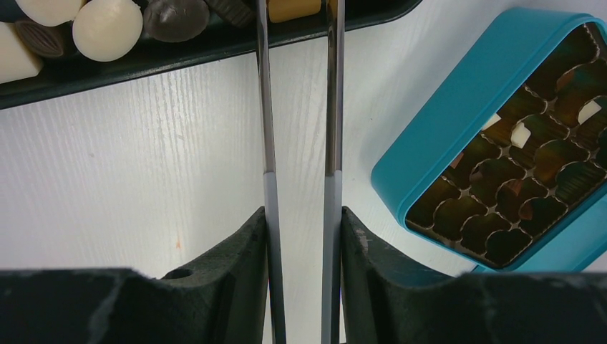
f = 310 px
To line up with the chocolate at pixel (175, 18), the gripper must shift left.
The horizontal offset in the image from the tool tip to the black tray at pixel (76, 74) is 5 inches left.
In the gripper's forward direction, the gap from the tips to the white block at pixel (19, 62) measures 3 inches.
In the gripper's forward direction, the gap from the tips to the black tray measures 3 inches.
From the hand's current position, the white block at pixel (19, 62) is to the left.
